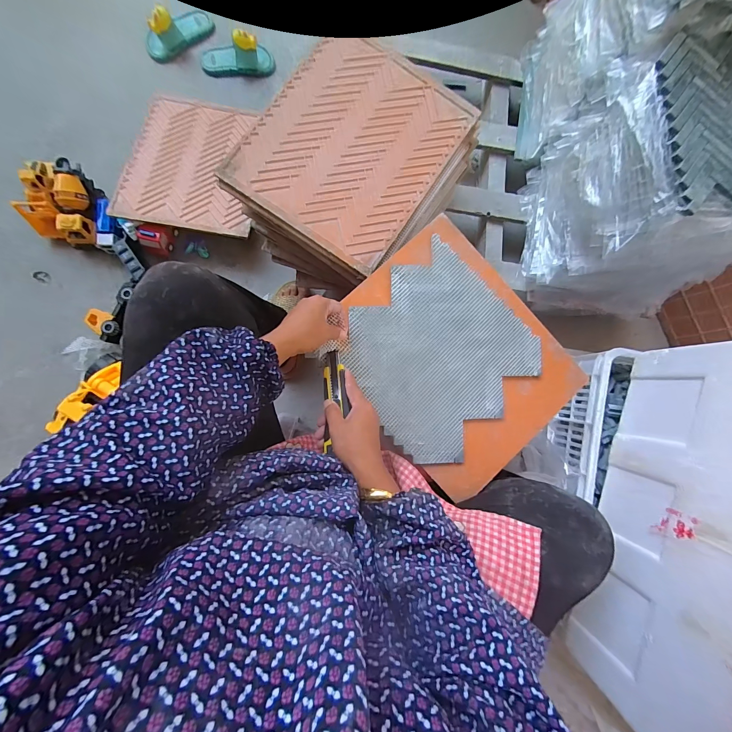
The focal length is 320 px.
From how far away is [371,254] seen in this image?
1.673 feet

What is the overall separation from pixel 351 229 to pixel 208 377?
1.080 ft

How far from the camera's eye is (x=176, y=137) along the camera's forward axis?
0.670 metres

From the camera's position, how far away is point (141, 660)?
0.147m

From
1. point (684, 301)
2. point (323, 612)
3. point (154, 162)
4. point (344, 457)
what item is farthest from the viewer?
point (684, 301)

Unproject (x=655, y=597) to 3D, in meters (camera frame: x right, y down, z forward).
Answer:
(0.383, 0.306, 0.425)

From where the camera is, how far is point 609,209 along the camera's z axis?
504mm

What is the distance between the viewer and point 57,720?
0.418ft

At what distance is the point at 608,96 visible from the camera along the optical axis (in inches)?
19.44

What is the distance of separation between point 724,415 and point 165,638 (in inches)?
24.43

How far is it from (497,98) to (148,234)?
825 millimetres

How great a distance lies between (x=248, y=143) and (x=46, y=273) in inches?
19.46

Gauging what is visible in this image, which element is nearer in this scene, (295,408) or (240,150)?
(240,150)

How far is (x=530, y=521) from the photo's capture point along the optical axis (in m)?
0.384

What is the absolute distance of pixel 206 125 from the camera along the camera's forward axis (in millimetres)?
686

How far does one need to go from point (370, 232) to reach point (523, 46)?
653 millimetres

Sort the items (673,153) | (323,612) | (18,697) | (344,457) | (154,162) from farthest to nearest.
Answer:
(154,162), (673,153), (344,457), (323,612), (18,697)

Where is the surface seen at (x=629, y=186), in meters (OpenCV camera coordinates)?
(0.393, -0.267, 0.478)

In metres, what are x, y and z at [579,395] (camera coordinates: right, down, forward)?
(0.422, 0.059, 0.635)

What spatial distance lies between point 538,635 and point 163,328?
50.0 cm

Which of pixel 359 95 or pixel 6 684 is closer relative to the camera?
pixel 6 684

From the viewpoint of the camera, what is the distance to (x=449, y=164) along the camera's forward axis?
52.9cm

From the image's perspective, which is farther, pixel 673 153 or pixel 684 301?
pixel 684 301
